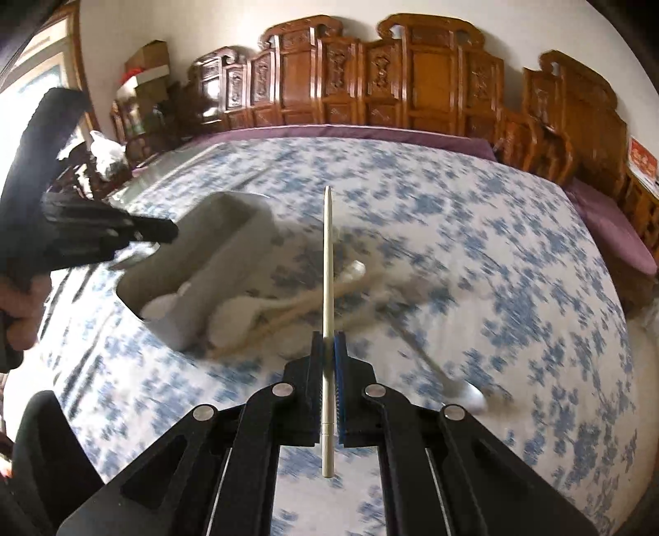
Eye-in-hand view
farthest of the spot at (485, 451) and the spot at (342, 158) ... the spot at (342, 158)
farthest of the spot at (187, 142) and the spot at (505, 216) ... the spot at (187, 142)
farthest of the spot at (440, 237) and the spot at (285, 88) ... the spot at (285, 88)
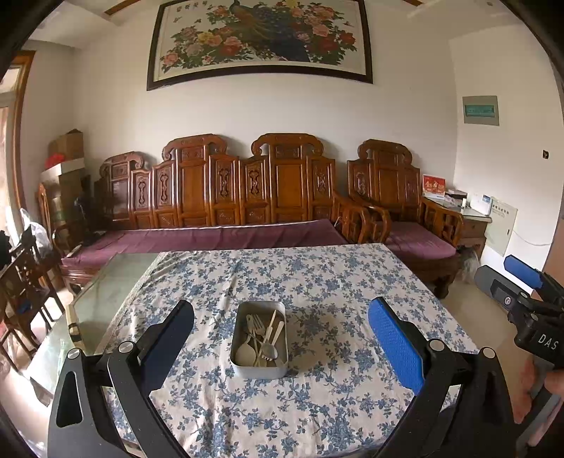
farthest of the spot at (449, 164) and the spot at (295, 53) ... the spot at (449, 164)
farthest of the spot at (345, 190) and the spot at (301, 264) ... the spot at (345, 190)
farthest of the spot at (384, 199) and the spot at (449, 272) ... the spot at (384, 199)
